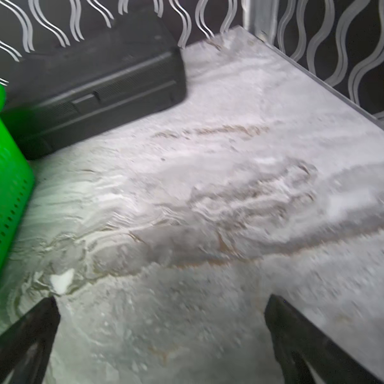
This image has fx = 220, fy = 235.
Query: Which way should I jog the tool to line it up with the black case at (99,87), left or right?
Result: left
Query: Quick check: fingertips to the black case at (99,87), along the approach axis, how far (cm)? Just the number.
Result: 19.4
